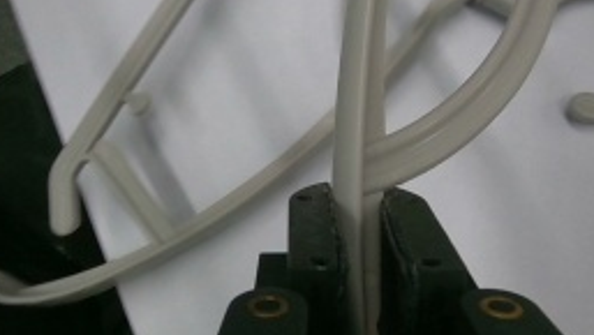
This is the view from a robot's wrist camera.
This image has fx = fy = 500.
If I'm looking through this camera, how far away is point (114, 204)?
The depth at point (114, 204) is 21.4 centimetres.
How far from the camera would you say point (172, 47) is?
By my estimate, point (172, 47) is 23.0 centimetres from the camera.
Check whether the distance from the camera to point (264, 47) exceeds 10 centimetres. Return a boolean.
true
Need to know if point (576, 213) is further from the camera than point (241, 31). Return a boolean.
false
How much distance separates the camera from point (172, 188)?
Relative to the camera, point (172, 188) sits at a depth of 21.3 centimetres.
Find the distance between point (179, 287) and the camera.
The picture puts point (179, 287) at a depth of 20.0 centimetres.
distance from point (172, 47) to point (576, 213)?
The distance separating point (172, 47) and point (576, 213) is roughly 18.1 centimetres.
